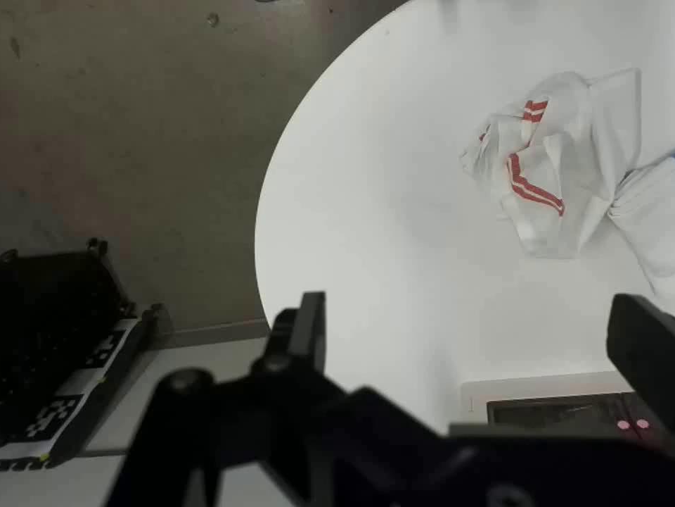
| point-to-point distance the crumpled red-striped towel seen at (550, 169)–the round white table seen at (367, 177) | 264 mm |
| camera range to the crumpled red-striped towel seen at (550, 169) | 551 mm |
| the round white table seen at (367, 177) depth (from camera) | 735 mm |
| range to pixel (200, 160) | 1710 mm |
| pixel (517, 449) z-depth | 92 mm |
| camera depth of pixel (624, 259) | 699 mm |
